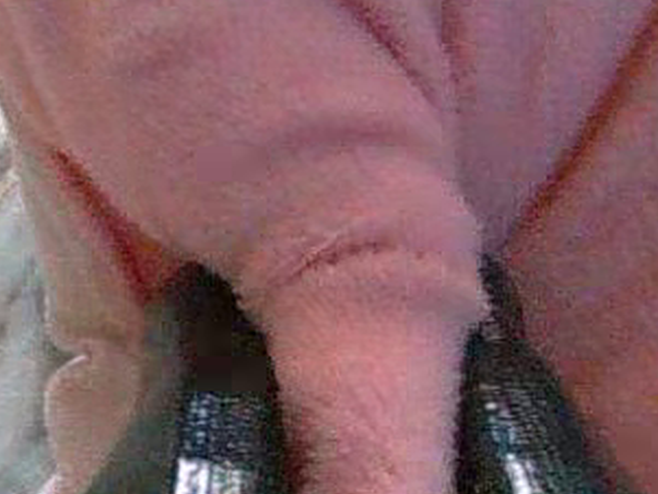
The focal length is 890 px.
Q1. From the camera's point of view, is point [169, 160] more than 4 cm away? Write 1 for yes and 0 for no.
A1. 1

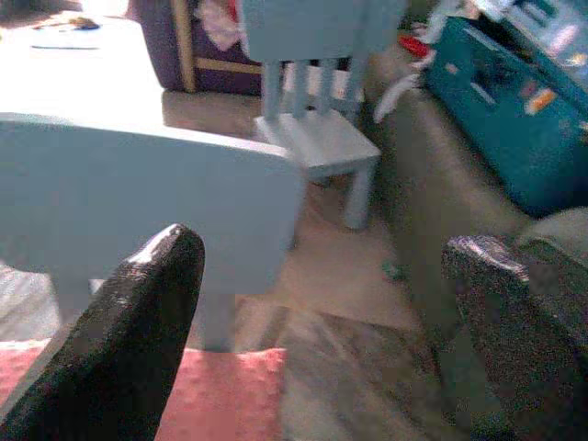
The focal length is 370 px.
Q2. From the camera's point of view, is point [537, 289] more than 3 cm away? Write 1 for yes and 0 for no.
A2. 1

